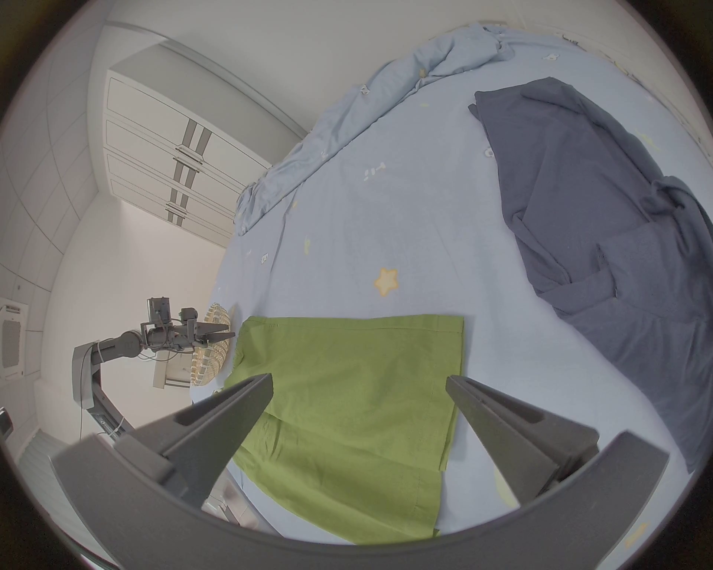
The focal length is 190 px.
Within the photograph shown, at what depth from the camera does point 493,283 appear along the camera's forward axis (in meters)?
0.15

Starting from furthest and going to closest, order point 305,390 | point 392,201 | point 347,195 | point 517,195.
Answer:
point 347,195
point 392,201
point 305,390
point 517,195

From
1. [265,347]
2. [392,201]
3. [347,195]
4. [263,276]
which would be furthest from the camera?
[263,276]

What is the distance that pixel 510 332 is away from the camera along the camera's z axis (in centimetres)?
13.0

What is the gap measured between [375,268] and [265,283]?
0.34 meters

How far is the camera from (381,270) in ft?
0.79

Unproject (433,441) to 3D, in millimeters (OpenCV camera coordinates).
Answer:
(65, 129, 126)

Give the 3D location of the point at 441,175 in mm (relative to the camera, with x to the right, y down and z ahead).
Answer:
(118, -151, 230)

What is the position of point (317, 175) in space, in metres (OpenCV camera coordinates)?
(-0.116, -0.330, 0.526)

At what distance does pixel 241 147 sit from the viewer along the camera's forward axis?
3.103 ft

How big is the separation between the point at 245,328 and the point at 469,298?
0.42 metres

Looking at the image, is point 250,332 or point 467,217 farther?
point 250,332

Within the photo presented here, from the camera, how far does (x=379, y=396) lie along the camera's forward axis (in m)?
0.17

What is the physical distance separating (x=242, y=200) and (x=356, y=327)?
1.18 metres

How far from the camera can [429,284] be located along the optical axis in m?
0.19

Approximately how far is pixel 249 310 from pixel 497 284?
0.55 meters

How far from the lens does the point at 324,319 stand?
0.887 ft

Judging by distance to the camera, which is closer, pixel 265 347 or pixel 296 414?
pixel 296 414

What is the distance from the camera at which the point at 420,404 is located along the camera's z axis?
0.15 meters

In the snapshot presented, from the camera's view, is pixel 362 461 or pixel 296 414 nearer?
pixel 362 461

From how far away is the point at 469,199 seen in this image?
0.19m

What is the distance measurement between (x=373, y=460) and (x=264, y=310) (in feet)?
1.23

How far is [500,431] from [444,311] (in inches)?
5.28
